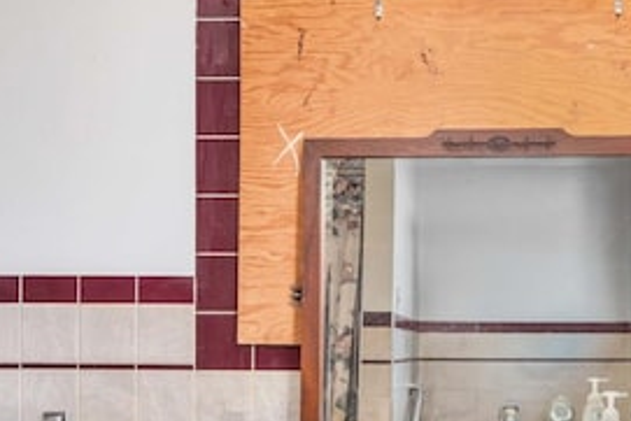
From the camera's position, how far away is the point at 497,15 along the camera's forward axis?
1.78 meters

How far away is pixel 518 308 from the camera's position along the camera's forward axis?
5.63 ft

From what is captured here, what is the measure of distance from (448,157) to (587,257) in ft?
1.14

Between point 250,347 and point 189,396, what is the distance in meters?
0.16

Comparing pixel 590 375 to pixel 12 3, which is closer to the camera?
pixel 590 375

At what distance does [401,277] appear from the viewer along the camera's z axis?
1.78 m

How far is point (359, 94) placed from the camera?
1.83 meters

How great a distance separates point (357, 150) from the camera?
1.81 meters

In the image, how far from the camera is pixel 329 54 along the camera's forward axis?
1.85 metres

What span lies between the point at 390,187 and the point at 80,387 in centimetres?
77

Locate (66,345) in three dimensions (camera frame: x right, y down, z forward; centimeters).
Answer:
(-51, 29, 194)

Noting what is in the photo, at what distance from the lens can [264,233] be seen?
1.86 m

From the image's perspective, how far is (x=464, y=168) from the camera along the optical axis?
1767mm

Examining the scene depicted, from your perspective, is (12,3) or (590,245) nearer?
(590,245)

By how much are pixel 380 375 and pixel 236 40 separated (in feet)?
2.47

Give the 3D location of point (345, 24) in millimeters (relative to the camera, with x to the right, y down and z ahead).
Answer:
(68, -380, 1843)

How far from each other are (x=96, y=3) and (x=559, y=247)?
1.08m

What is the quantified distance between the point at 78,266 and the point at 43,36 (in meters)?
0.48

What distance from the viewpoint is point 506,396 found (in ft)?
5.60

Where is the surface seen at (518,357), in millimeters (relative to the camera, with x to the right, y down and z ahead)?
(405, 295, 1710)
